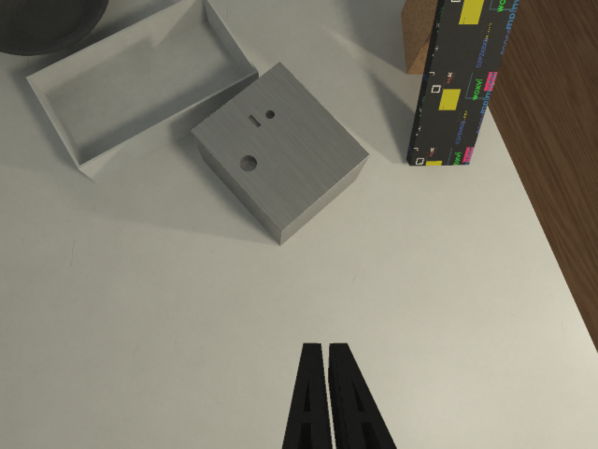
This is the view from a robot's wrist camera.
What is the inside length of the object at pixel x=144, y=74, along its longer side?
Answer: About 20 cm.
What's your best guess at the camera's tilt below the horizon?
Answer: About 77°.
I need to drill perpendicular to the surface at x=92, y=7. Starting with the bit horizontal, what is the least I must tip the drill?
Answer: About 50°.
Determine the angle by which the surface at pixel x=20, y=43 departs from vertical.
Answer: About 49°.
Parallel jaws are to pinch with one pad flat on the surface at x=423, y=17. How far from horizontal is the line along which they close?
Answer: About 0°.
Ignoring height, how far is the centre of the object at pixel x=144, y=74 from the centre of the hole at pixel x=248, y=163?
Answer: About 16 cm.
